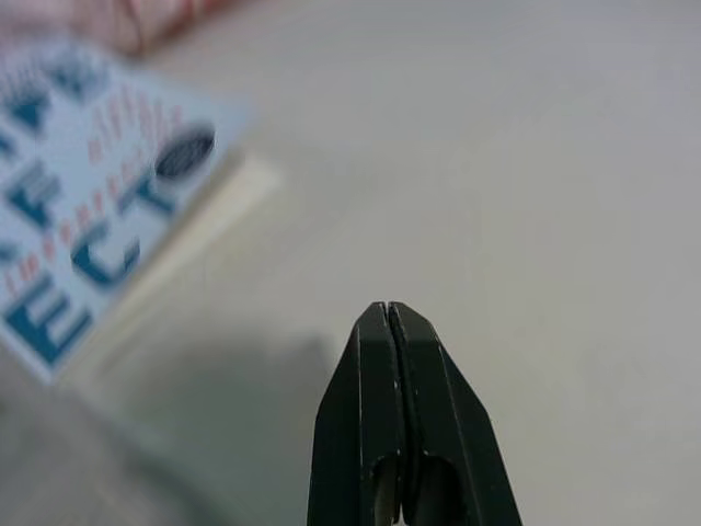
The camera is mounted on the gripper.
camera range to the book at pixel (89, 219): 209 mm
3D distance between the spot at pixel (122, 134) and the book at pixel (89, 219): 55 mm
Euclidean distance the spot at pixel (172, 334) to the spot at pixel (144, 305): 19 mm
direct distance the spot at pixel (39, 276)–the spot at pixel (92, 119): 98 mm
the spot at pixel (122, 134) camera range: 235 mm
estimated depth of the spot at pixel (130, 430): 179 mm
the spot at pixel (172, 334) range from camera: 199 mm
